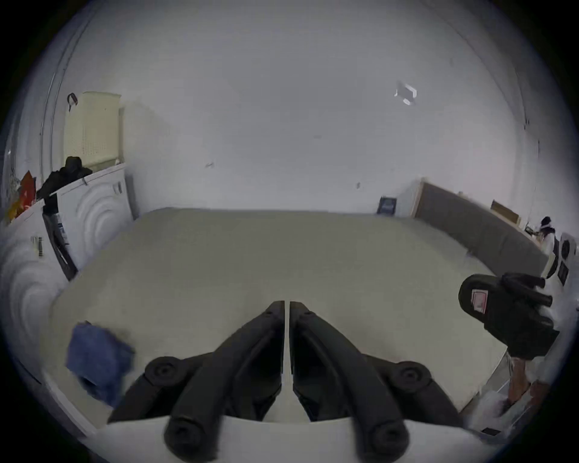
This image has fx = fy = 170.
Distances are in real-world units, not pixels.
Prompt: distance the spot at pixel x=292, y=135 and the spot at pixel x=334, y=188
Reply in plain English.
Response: I get 0.435 meters.

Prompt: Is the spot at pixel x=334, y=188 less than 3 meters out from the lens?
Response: Yes.

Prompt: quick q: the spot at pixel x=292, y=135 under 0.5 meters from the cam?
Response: No.

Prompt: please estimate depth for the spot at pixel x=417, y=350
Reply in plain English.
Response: Around 0.279 meters.

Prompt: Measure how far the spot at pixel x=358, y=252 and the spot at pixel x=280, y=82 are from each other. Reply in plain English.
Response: Somewhere around 1.018 meters.

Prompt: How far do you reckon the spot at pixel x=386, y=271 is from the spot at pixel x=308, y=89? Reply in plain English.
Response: Roughly 1.044 meters in a straight line.

